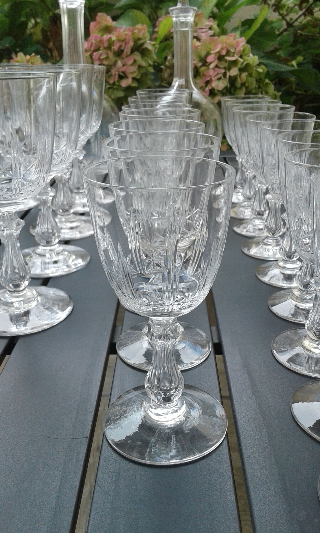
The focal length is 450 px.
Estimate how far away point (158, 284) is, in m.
0.191
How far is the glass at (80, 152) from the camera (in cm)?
58.1
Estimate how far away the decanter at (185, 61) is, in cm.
76.3
